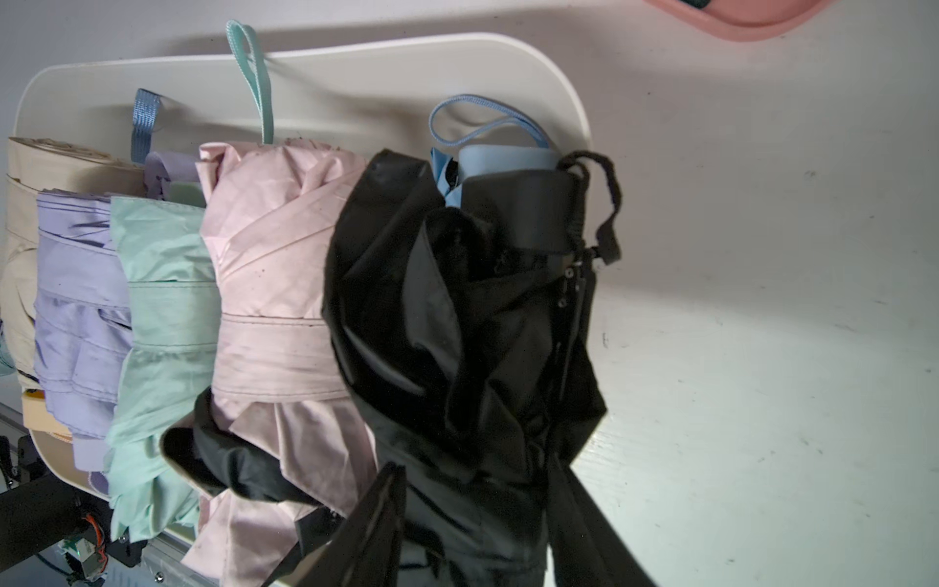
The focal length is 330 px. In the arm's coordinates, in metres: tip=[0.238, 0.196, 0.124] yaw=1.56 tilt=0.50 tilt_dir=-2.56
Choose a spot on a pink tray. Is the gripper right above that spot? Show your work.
Pink tray: pixel (748, 23)
Where the gripper would land: (526, 367)
Gap right in the picture: about 0.105 m
Gap up in the picture: about 0.170 m
Picture right, in the arm's axes = (cos(yaw), sin(yaw)) = (cos(1.56), sin(1.56)) = (0.011, 1.000)
Picture up, in the arm's axes = (-sin(yaw), cos(yaw)) = (-1.000, 0.011)
Move = gap right * picture right + gap up * picture up = 0.105 * (0.011, 1.000) + 0.170 * (-1.000, 0.011) = (-0.169, 0.107) m
New position = tip + move = (0.238, 0.196) + (-0.169, 0.107) = (0.069, 0.303) m
Distance to move = sqrt((-0.169)^2 + 0.107^2) = 0.200 m
Lined up (within 0.02 m)? 0.200 >= 0.02, so no
